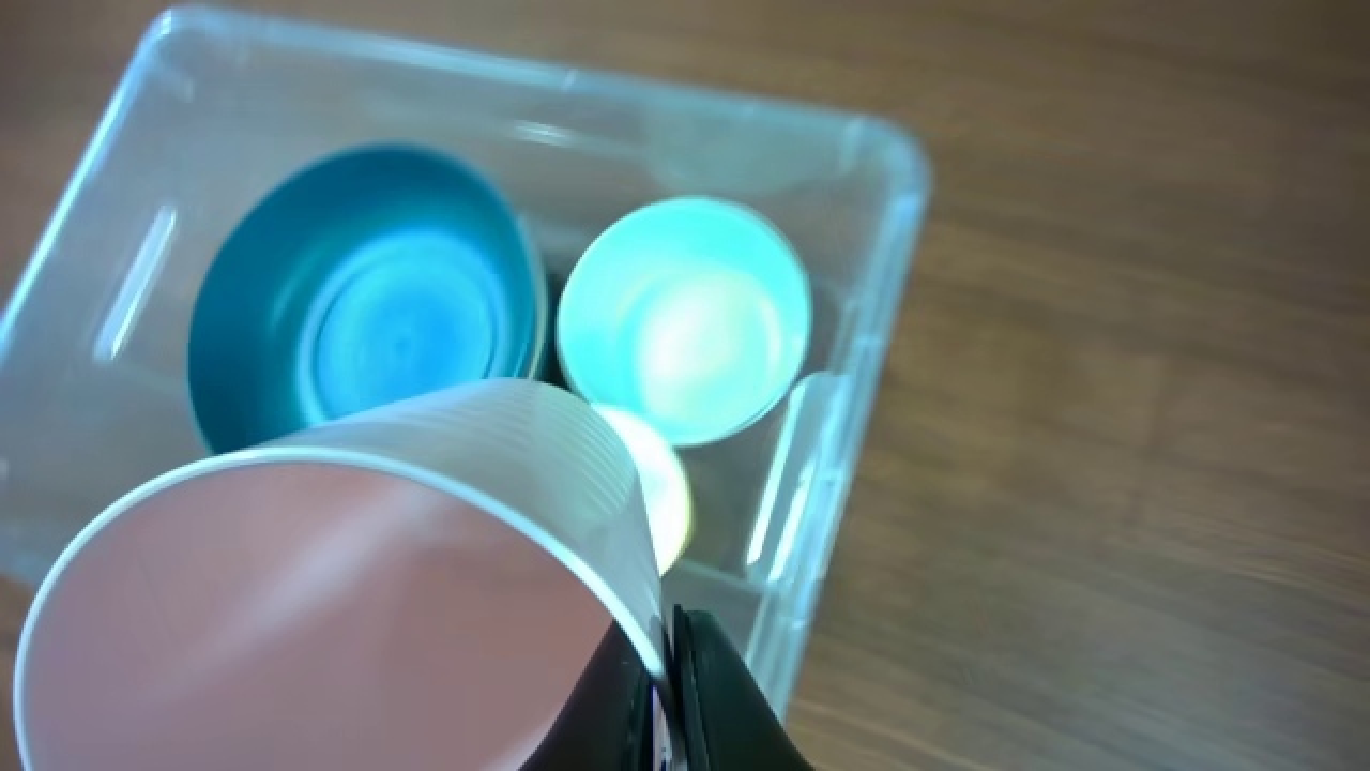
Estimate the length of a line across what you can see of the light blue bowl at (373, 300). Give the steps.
Actual size: about 19.4 cm
Edge pixels: (190, 325), (525, 242)
Size in pixels = sqrt((525 - 190)^2 + (325 - 242)^2) = 345 px
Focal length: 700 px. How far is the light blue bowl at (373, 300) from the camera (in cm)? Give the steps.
Depth = focal length * actual size / size in pixels = 700 * 19.4 / 345 = 39.4 cm
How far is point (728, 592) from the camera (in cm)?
36.4
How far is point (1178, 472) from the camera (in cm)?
34.2
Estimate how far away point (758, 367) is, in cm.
36.5
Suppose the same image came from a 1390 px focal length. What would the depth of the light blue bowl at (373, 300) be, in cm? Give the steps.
Depth = focal length * actual size / size in pixels = 1390 * 19.4 / 345 = 78.2 cm
